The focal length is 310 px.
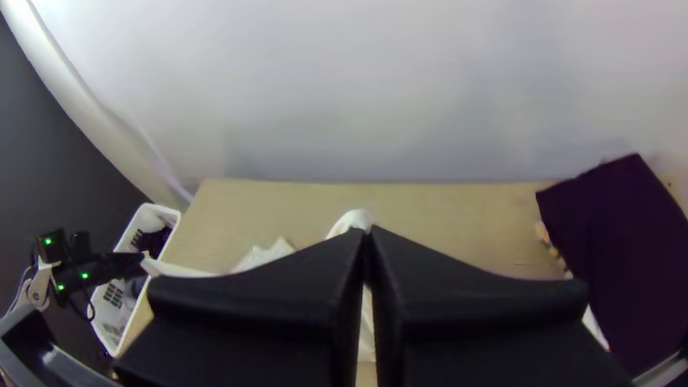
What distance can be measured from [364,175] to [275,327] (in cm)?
74.5

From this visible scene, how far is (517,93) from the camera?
44.5 cm

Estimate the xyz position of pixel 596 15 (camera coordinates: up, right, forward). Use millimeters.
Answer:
(239, 355, 277)

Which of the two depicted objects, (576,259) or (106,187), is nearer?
(576,259)

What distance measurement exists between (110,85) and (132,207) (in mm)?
991

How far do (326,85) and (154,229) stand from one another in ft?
3.363

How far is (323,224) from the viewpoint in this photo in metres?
0.633

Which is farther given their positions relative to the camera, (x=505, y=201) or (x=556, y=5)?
(x=505, y=201)

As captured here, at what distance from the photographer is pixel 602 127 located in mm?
418

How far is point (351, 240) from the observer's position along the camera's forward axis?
0.086m

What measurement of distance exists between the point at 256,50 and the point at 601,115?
66.6cm

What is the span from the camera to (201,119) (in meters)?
0.805

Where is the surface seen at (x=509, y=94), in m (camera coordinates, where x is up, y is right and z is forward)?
(0.161, 0.276, 0.452)

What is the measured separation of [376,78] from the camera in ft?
1.731

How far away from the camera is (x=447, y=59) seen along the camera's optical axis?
1.458 feet

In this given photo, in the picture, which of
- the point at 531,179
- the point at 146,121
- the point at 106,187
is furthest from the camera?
the point at 106,187

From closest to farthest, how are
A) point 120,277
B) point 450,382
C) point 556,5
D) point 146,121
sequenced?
point 450,382
point 556,5
point 120,277
point 146,121

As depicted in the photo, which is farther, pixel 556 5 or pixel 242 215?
pixel 242 215

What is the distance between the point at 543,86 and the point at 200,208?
0.912 m

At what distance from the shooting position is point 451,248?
0.481 meters

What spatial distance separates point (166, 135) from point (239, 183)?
37.9 cm

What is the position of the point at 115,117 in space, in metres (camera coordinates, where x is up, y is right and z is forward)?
(0.260, -0.919, 0.971)

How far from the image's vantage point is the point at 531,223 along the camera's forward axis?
0.435 metres
